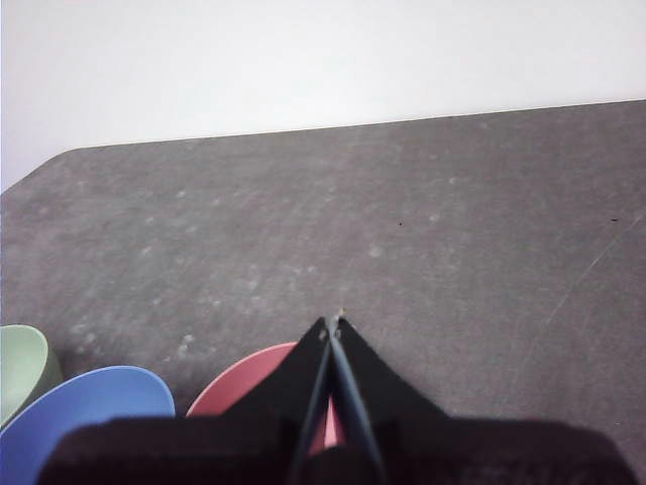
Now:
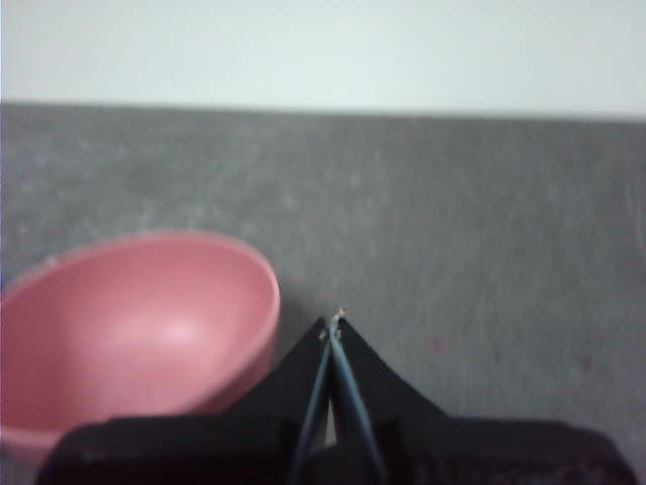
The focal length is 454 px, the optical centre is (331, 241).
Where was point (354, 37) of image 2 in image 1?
[417, 52]
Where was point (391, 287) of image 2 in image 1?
[484, 354]
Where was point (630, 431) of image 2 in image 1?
out of view
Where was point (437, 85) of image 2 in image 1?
[508, 87]
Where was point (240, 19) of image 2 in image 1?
[302, 51]
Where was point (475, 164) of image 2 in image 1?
[556, 185]
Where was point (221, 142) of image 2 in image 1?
[301, 182]
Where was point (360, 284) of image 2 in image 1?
[455, 351]
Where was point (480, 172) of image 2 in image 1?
[563, 197]
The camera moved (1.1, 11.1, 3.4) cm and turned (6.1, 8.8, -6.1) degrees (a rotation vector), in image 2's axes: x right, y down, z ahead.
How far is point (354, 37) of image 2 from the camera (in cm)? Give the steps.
Match in image 1: (417, 52)
Lens distortion: small
Corrected for the turn = (417, 52) rotated by (-6.1, -8.8, 6.1) degrees = (360, 115)
Parallax in y = 115 - 37 = 78 px
Pixels from centre = 115 - 241 = -126 px
Depth = (focal length * move down - pixels from centre * move ahead) / parallax = (454 * 11.1 - (-126) * 3.4) / 78 = (5039.4 - (-428.4)) / 78 = 5467.8 / 78 = 70.1 cm
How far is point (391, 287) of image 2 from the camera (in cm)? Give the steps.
Match in image 1: (484, 354)
Lens distortion: small
Corrected for the turn = (484, 354) rotated by (-6.1, -8.8, 6.1) degrees = (398, 414)
Parallax in y = 414 - 287 = 127 px
Pixels from centre = 414 - 241 = 173 px
Depth = (focal length * move down - pixels from centre * move ahead) / parallax = (454 * 11.1 - 173 * 3.4) / 127 = (5039.4 - 588.2) / 127 = 4451.2 / 127 = 35.0 cm
